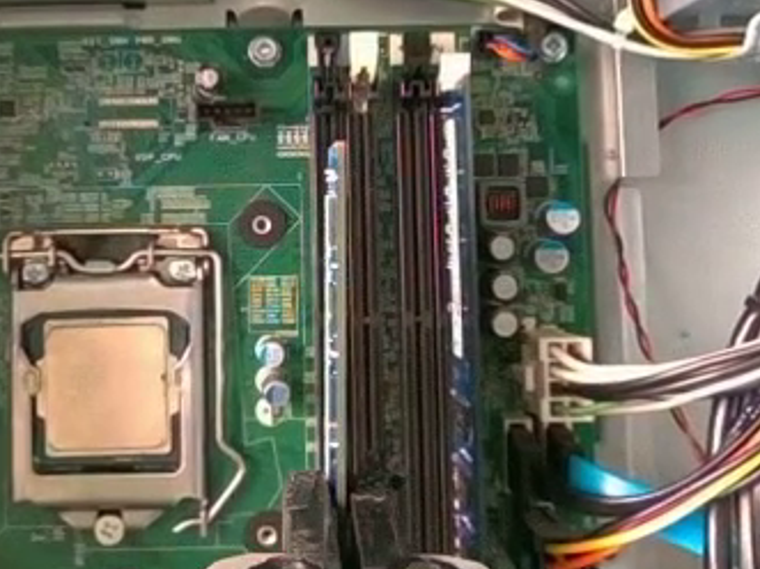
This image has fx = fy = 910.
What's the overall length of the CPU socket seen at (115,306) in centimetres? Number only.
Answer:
6.9
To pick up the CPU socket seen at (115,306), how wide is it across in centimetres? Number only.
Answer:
4.6
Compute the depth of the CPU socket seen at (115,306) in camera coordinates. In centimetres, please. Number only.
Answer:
22.1
